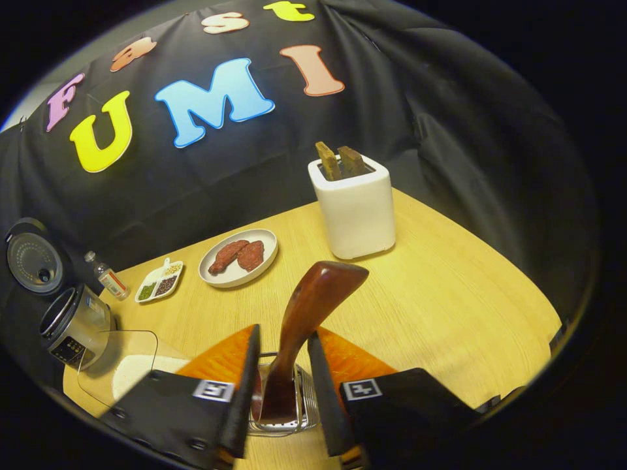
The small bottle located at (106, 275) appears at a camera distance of 37.4 centimetres.
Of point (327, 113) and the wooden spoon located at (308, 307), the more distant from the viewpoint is point (327, 113).
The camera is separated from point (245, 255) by 44.3 centimetres.
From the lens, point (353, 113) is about 64.2 centimetres away.
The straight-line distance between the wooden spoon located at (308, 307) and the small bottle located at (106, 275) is 65.9 centimetres.
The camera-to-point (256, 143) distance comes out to 60.5 centimetres.
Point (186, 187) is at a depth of 59.5 centimetres.
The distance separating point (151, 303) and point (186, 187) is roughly 43.9 centimetres.
